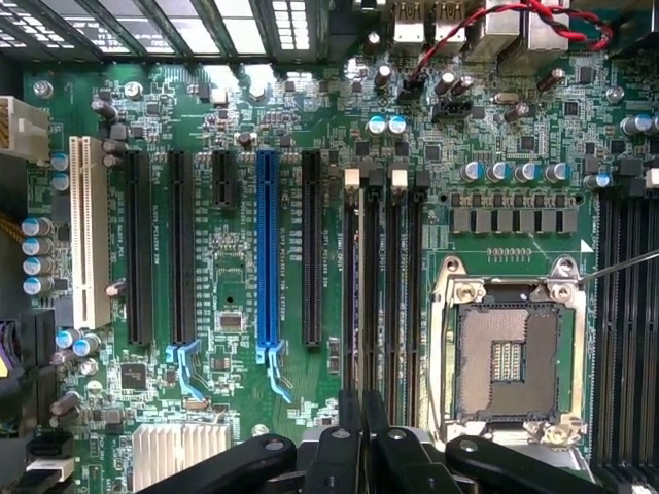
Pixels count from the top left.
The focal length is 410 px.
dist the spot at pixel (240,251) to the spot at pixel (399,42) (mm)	119
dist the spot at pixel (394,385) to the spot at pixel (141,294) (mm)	128
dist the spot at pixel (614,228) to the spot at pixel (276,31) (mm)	181
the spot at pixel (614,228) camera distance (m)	0.20
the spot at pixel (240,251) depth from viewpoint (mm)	195
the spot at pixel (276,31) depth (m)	0.16
